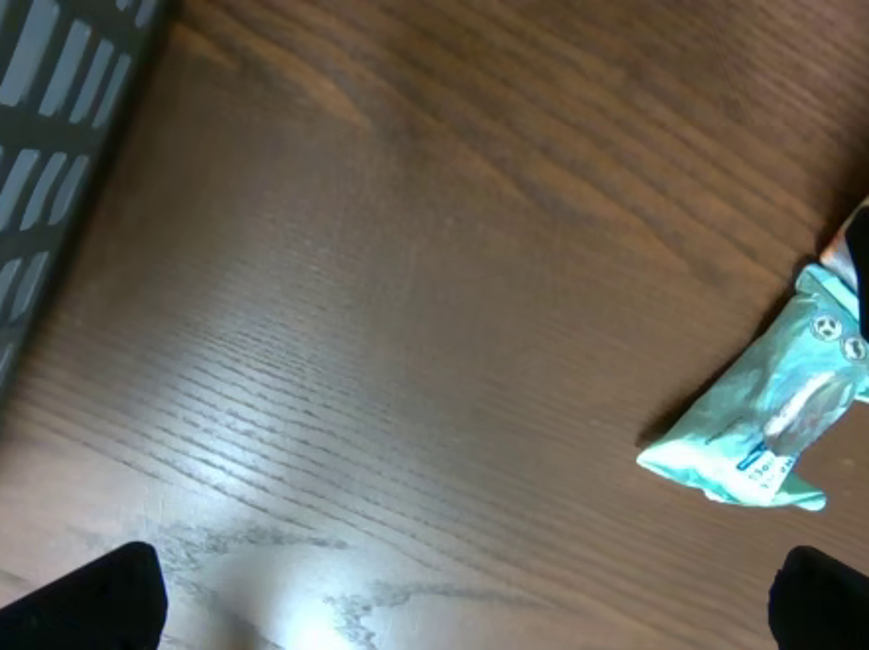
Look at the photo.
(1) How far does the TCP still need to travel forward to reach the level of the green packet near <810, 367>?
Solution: 18.2 cm
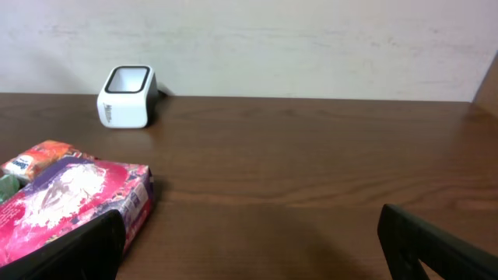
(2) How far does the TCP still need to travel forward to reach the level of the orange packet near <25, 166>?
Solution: 20.6 cm
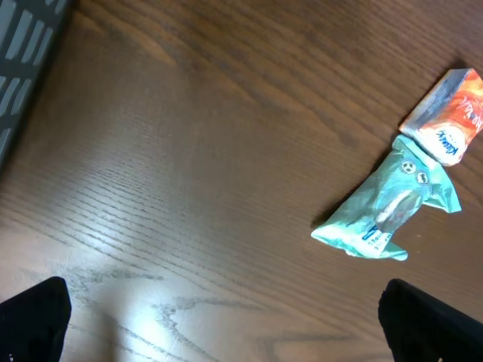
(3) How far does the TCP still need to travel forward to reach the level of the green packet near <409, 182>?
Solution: 18.4 cm
